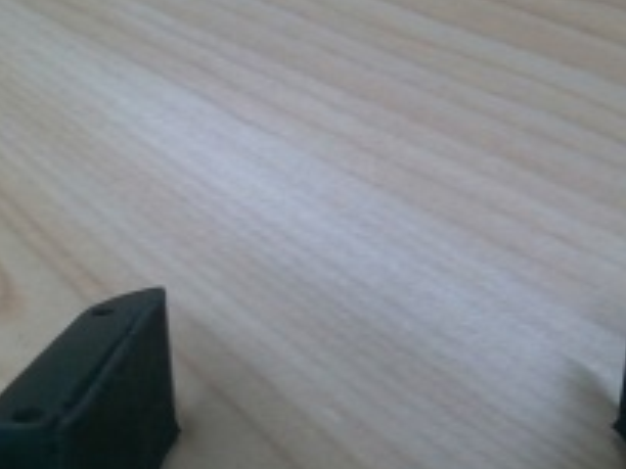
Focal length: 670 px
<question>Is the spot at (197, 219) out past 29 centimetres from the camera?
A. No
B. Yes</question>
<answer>A.</answer>
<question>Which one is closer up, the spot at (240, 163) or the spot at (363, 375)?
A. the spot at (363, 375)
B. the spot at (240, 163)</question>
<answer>A.</answer>
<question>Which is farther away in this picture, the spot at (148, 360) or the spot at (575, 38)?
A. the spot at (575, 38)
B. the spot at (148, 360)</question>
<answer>A.</answer>
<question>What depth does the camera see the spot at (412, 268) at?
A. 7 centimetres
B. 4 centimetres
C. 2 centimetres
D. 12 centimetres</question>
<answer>D.</answer>
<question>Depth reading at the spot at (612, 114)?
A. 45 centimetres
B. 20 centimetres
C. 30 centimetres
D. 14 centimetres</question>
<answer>D.</answer>
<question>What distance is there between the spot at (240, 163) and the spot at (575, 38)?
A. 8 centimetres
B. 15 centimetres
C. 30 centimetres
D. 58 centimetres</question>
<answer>A.</answer>
